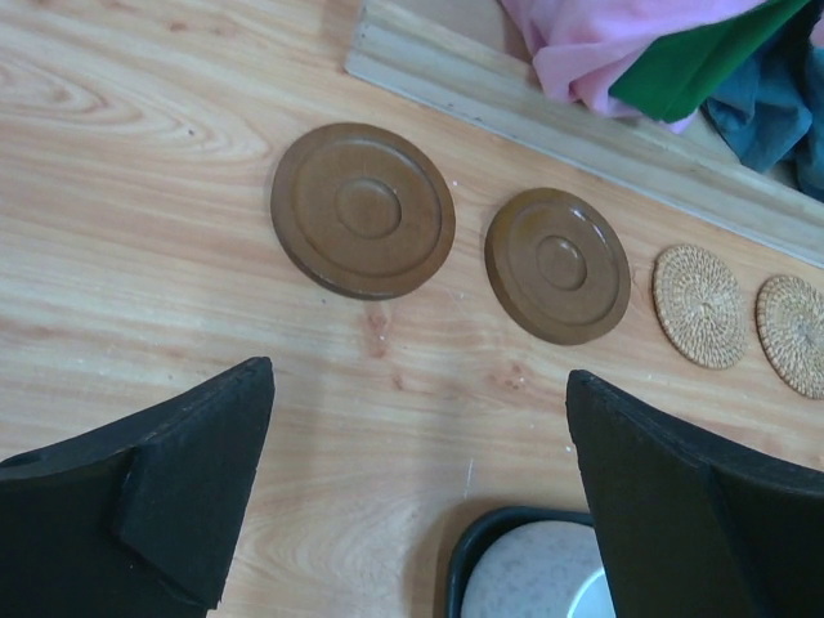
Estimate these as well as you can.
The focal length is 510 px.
Estimate how much forward motion is left before the fingertips come level with the dark brown coaster at [362, 202]. Roughly 15.7 cm.
Let me know the depth of the tan woven coaster at [699, 303]. Around 37.9 cm.
Does the tan woven coaster at [699, 303] lie on the left-hand or right-hand side of the gripper? Pretty sure it's right.
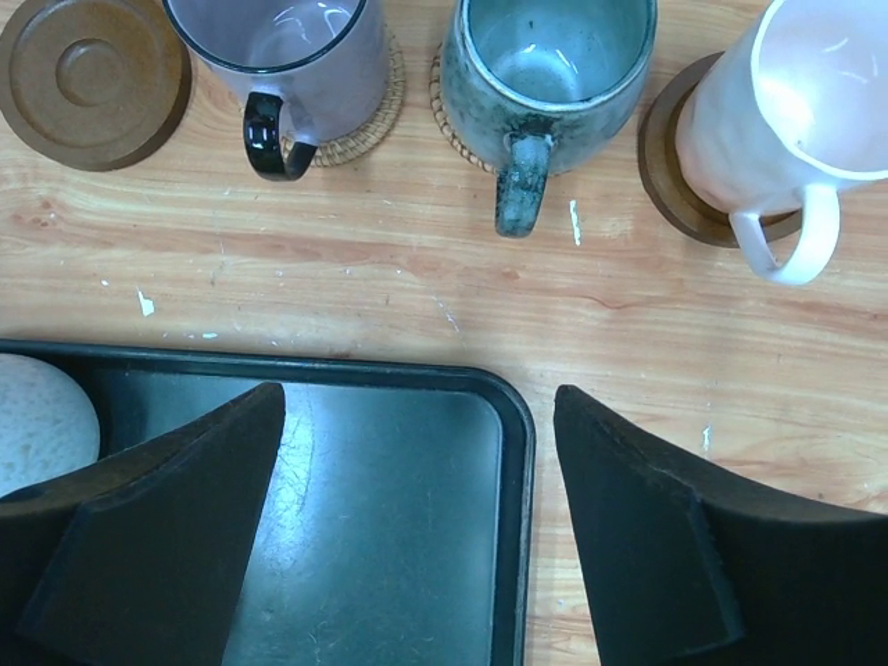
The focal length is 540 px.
Estimate how much forward motion is left before the fingertips come level with the brown coaster at [688, 214]. Roughly 15.8 cm.
Let me know the depth of the grey cup at [544, 77]. Around 29.3 cm.
Does the brown coaster at [688, 214] lie on the left-hand or right-hand side of the gripper? Pretty sure it's right.
